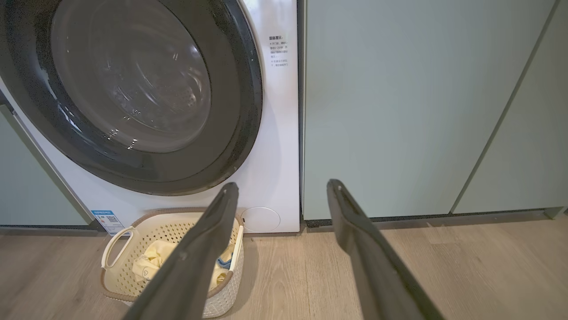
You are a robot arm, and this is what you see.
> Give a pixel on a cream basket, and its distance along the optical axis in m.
116,276, 0.465 m
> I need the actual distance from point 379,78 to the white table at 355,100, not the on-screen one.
no white table in view
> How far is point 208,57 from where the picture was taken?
0.353 m
